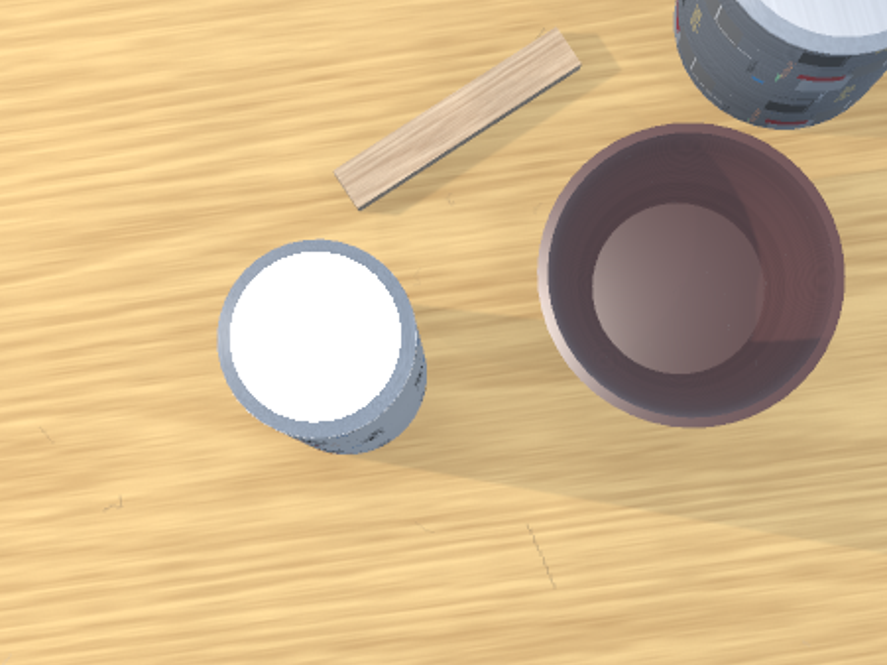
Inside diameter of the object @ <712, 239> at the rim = 9.0cm
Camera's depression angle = 84°
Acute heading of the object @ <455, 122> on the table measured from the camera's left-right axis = 33°
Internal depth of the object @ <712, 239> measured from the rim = 3.6cm
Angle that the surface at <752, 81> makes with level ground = 90°
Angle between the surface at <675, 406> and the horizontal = 68°
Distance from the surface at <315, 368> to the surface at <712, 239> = 18.3cm
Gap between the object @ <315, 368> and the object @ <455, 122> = 2.9cm
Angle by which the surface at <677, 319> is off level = 0°
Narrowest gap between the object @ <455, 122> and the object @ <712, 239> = 4.4cm
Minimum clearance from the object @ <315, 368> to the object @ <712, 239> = 3.9cm
